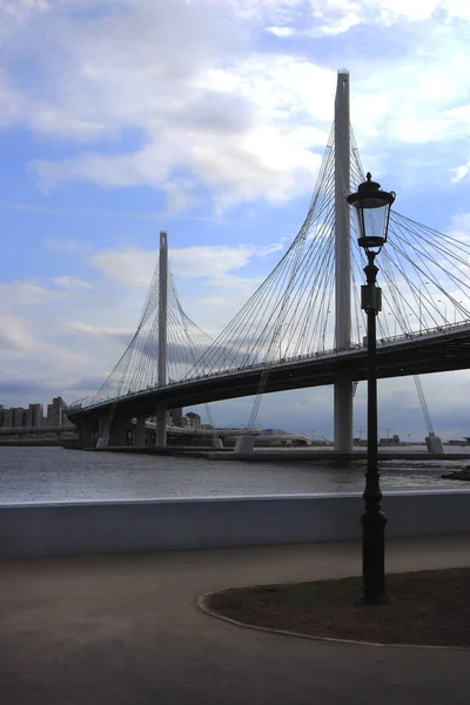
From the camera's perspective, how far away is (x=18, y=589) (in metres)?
5.84

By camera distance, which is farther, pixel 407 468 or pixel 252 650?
pixel 407 468

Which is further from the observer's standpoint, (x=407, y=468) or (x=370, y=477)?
(x=407, y=468)

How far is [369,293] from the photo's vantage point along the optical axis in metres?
6.18

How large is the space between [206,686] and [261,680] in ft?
1.01

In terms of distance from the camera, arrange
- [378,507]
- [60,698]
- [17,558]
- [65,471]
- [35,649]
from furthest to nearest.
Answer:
[65,471]
[17,558]
[378,507]
[35,649]
[60,698]

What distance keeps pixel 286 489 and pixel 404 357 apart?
610 inches

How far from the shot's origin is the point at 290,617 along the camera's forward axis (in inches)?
198

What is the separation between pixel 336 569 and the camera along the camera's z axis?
6754mm

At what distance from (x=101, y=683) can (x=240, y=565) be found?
3.20 m

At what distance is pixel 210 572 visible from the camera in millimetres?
6539

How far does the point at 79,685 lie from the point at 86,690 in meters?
0.07

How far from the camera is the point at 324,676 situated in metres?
3.93

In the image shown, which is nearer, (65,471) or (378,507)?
(378,507)

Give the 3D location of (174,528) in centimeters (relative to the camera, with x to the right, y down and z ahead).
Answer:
(-64, 185, 765)

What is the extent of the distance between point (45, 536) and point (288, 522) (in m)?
2.64

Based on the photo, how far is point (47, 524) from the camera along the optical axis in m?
7.26

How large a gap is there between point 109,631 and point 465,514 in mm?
5616

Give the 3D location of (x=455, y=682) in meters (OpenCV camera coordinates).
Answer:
(1.17, 1.76, 3.88)

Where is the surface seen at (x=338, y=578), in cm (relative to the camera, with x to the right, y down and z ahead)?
(90, 196, 629)

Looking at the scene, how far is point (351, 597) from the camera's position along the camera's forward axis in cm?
556

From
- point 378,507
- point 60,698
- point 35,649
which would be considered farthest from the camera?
point 378,507

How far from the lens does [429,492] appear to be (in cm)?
887
